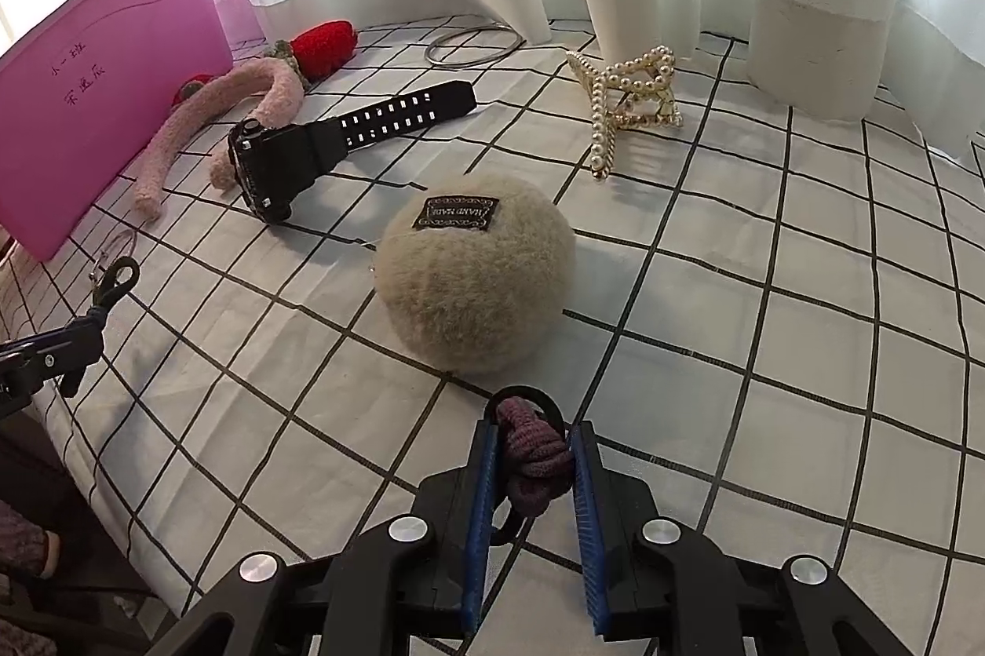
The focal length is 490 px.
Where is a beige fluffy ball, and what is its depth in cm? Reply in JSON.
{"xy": [478, 279], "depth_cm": 13.6}
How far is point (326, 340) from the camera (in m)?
0.179
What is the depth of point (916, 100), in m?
0.209
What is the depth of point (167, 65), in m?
0.323
